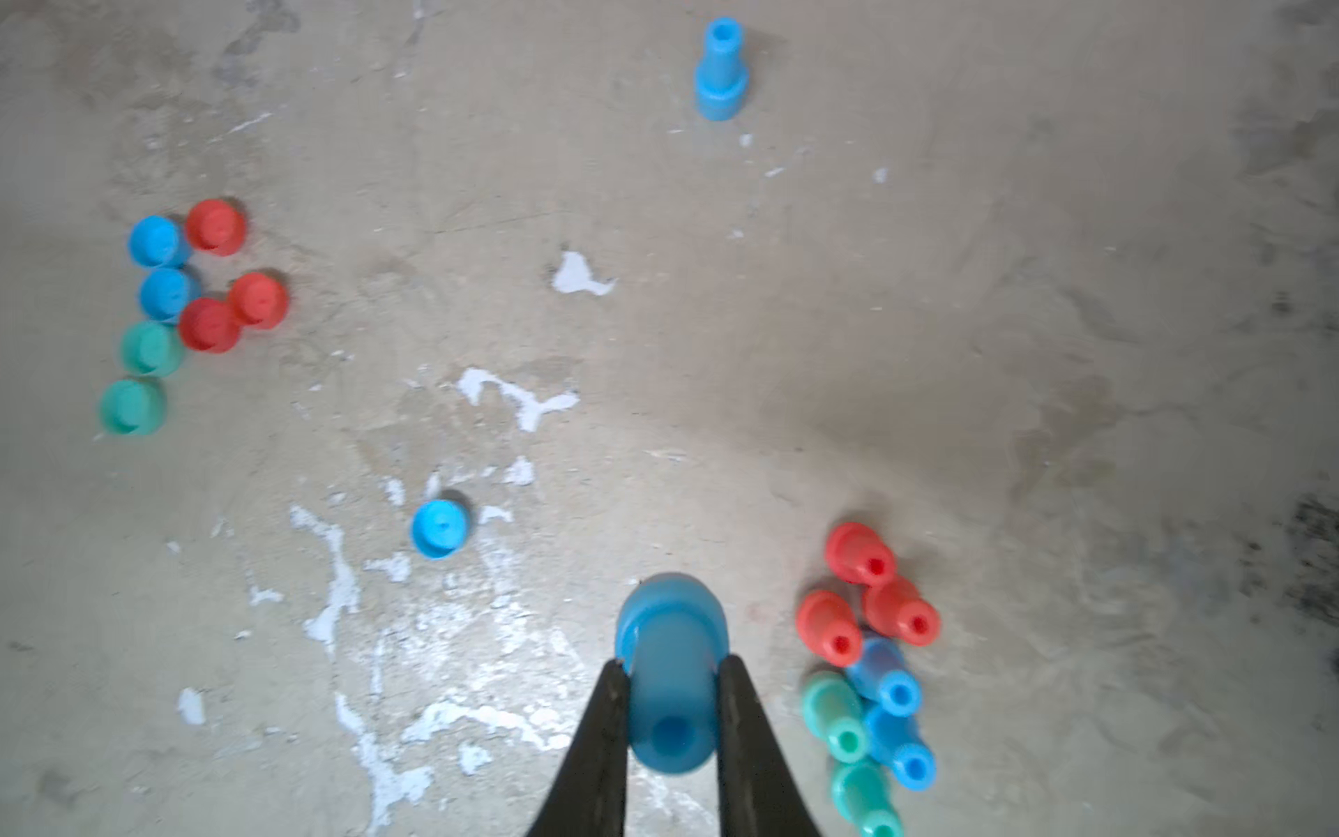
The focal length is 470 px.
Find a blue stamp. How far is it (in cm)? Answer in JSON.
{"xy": [670, 637], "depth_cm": 9.2}
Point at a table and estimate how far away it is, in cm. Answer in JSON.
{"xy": [942, 326], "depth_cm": 23.7}
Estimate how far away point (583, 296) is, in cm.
24.2
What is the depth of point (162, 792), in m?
0.227
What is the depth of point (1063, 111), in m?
0.245
